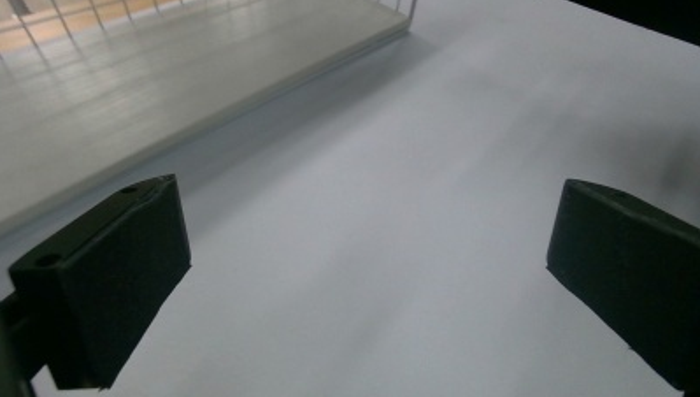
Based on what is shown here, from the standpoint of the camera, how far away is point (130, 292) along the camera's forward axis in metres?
0.07

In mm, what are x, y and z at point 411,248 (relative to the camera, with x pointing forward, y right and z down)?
(232, 37, 30)

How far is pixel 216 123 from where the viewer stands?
0.27 metres

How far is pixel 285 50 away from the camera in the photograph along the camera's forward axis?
0.33m

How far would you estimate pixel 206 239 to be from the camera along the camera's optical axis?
8.68 inches

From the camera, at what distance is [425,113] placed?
0.32m

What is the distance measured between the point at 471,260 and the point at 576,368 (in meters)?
0.07

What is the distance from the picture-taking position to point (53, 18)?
30.8cm

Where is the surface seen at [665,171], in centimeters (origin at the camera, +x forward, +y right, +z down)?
(30.4, 25.0, -2.1)

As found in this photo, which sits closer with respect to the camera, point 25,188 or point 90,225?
point 90,225

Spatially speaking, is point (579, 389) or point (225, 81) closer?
point (579, 389)

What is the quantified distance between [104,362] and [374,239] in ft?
0.59

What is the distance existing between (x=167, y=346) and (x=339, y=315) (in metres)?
0.09

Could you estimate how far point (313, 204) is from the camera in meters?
0.25

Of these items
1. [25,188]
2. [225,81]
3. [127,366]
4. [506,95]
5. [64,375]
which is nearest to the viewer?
[64,375]

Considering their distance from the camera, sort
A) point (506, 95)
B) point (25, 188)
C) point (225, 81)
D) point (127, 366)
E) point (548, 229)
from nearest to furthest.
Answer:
point (127, 366) → point (25, 188) → point (548, 229) → point (225, 81) → point (506, 95)

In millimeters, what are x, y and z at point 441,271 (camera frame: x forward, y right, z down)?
(224, 53, 43)

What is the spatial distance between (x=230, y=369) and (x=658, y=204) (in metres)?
0.31

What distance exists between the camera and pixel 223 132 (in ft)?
0.91

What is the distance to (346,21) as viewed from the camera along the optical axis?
367 millimetres

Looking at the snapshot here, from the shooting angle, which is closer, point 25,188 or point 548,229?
point 25,188

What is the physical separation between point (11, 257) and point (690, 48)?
64.8 cm

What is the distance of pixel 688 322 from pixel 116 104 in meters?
0.31
